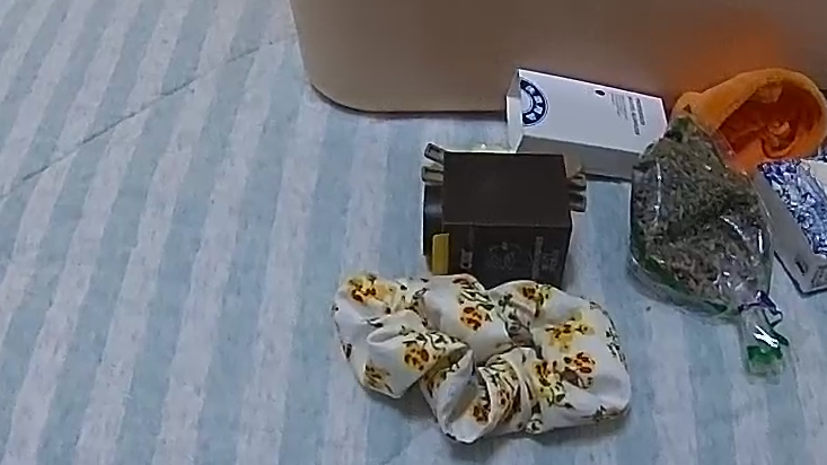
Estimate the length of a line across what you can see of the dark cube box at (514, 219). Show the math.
Real size ≈ 4.6 cm
Edges: (422, 212), (572, 224)
Size in pixels = √((572 - 422)² + (224 - 212)²) = 150 px
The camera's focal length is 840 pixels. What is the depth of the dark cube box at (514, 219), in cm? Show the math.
Distance from the camera = focal length × real size / size in pixels = 840 × 4.6 / 150 = 25.8 cm
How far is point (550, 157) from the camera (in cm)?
26.3
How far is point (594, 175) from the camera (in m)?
0.300
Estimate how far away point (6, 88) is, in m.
0.331
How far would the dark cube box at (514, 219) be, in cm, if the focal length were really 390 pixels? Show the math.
Distance from the camera = focal length × real size / size in pixels = 390 × 4.6 / 150 = 12.0 cm
